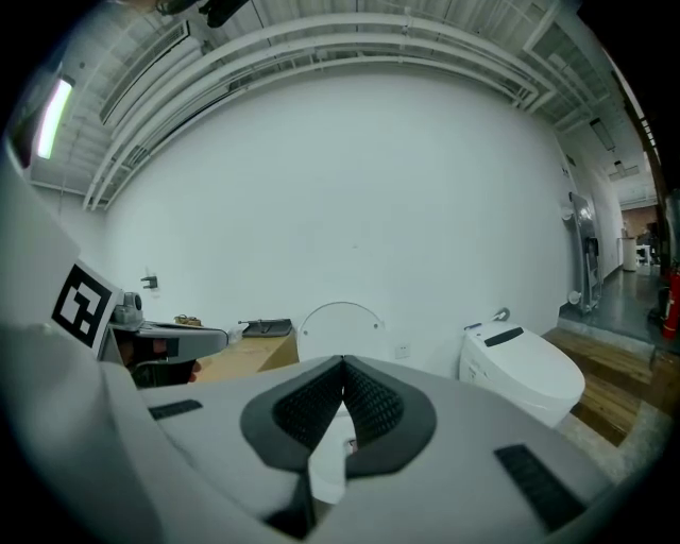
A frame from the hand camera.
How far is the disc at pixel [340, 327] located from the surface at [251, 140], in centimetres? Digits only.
124.7
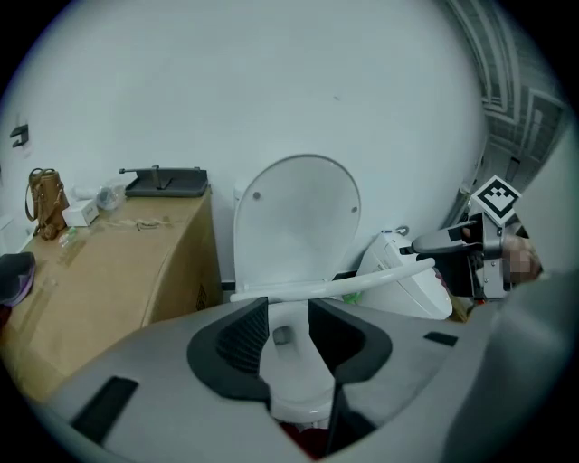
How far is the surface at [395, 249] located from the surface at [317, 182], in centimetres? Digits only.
70.7
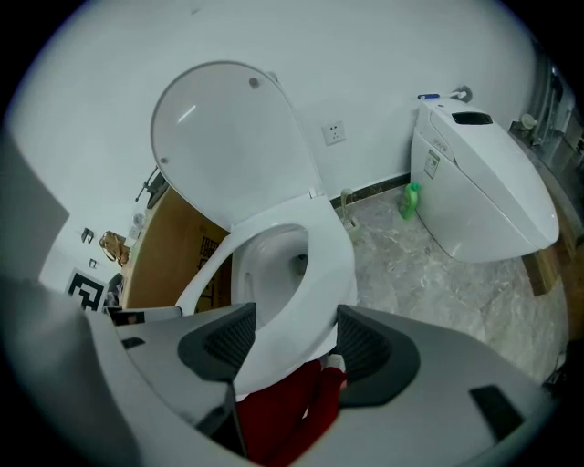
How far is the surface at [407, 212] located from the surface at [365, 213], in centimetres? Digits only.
22.5
